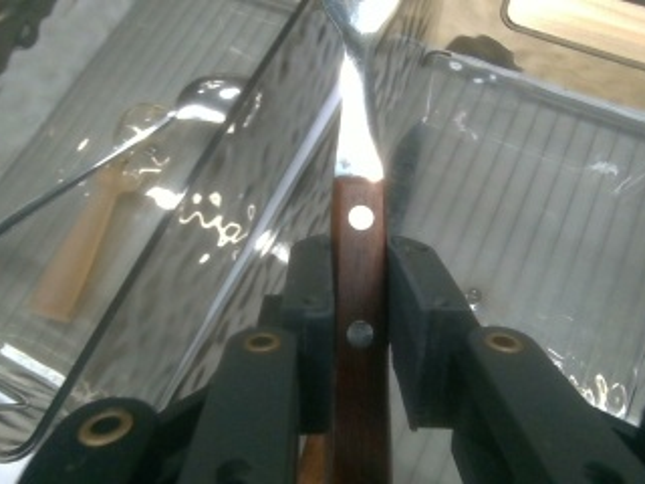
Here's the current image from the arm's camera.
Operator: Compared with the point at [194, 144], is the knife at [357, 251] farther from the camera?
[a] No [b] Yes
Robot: [a]
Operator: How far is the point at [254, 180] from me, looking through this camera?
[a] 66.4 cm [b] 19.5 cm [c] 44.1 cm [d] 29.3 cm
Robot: [b]
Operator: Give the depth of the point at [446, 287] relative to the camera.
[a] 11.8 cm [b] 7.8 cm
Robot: [b]
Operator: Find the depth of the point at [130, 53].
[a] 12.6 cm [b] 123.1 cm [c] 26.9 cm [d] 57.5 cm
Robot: [c]
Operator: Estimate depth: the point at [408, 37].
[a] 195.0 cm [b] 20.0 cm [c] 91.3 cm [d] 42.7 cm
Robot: [b]
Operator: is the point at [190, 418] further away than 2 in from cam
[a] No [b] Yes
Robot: [b]
